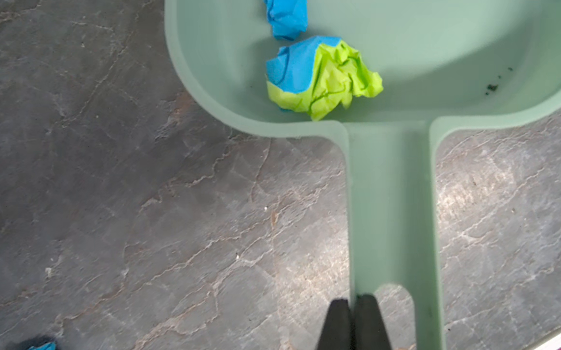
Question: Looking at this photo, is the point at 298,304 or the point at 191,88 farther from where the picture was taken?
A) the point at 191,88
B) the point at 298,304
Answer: B

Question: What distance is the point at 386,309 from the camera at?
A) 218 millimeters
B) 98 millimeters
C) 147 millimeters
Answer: A

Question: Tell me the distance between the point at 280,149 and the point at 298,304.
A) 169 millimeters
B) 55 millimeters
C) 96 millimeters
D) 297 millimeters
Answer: C

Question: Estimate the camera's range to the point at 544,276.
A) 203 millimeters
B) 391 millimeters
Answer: A

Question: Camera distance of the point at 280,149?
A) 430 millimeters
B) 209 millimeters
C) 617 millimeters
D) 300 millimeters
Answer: B

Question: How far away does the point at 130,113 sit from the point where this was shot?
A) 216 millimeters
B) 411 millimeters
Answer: A

